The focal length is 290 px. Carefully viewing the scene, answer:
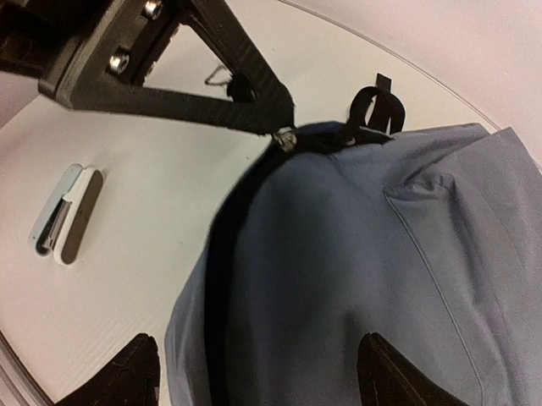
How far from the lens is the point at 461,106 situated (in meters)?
0.428

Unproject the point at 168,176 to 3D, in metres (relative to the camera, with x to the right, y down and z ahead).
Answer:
(-0.102, -0.029, 0.300)

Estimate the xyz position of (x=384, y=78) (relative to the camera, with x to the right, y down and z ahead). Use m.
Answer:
(0.196, -0.207, 0.423)

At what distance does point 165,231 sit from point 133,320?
0.301 ft

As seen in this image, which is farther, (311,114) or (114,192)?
(311,114)

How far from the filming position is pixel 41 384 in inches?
7.27

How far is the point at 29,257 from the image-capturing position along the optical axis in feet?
0.782

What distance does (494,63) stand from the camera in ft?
1.223

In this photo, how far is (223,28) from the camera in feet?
0.278

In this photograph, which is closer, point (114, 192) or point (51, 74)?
point (51, 74)

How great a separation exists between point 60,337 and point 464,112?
25.86 inches

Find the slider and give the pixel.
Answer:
(284, 138)

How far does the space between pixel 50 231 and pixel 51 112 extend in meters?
0.207

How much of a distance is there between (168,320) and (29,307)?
0.507 feet

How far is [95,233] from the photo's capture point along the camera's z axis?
26.2 centimetres

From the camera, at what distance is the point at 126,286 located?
243mm

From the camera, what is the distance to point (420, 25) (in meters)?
0.423

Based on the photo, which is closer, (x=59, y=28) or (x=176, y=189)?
(x=59, y=28)
